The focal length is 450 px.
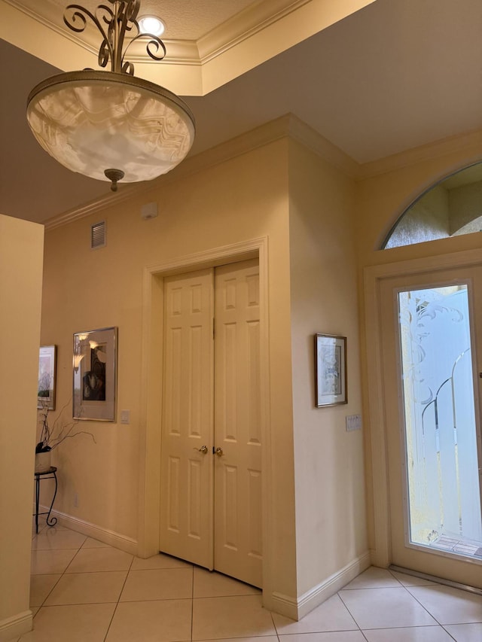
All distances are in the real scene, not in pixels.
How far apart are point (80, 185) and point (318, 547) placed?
331 centimetres

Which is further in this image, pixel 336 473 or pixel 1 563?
pixel 336 473

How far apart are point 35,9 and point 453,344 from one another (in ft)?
10.3

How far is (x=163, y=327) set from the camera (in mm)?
3666

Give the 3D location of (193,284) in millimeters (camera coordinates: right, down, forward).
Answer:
(-367, -284, 3477)

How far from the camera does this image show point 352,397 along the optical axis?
3307 mm

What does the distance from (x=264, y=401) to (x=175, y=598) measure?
1358mm

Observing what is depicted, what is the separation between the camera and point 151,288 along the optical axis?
11.8ft

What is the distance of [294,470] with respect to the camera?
2660 millimetres

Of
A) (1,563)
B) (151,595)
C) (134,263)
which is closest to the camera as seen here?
(1,563)

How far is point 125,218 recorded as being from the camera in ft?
12.8

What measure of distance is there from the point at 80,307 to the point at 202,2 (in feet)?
9.15

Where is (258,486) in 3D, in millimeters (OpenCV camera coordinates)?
(116, 1083, 2957)

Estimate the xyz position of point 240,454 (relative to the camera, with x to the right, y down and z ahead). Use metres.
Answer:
(0.00, 0.91, 3.07)

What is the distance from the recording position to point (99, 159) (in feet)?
5.33

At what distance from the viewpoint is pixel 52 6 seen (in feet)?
7.49

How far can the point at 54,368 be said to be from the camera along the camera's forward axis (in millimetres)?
4480

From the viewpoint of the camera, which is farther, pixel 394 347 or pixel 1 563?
pixel 394 347

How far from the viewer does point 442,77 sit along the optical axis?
2486 mm

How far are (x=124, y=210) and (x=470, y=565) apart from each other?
3.68 meters

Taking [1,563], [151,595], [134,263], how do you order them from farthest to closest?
[134,263], [151,595], [1,563]

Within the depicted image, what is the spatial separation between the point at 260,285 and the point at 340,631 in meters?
2.01

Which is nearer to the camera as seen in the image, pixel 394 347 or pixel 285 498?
pixel 285 498
